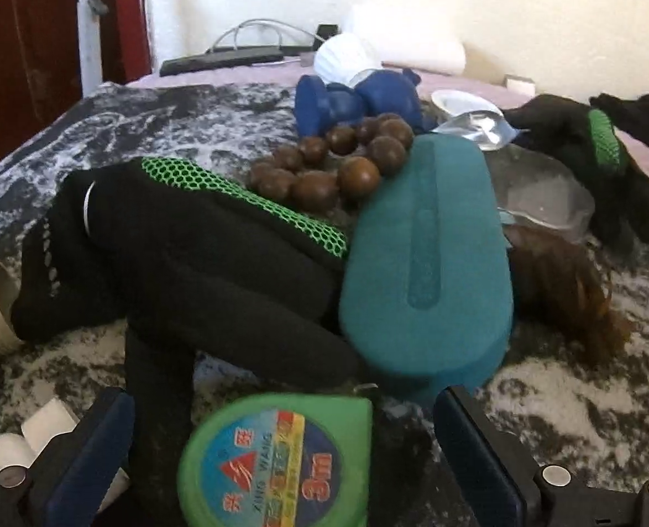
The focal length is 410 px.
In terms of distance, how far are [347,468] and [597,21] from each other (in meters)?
0.66

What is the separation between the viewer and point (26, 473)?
5.5 cm

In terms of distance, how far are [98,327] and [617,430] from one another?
0.23 m

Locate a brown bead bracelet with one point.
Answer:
(332, 159)

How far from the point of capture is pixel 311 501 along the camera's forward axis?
3.09 inches

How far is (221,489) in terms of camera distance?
8.4 cm

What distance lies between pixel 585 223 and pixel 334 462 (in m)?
0.23

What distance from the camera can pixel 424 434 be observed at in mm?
134

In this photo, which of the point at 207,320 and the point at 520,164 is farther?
the point at 520,164

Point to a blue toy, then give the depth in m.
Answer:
(354, 101), 0.283 m

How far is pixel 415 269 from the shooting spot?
0.15 m

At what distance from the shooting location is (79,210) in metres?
0.17

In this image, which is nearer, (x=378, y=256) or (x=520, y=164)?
(x=378, y=256)

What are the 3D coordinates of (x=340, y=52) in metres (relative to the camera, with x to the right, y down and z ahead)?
(0.017, -0.183, 0.328)

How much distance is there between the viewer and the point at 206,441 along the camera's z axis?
8.9cm

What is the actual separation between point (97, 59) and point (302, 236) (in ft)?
2.29

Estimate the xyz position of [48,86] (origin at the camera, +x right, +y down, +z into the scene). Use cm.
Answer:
(-103.9, -69.6, 122.4)

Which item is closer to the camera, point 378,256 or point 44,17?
point 378,256

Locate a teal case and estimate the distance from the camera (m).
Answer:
(426, 260), 0.150 m

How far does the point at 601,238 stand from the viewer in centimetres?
22.7
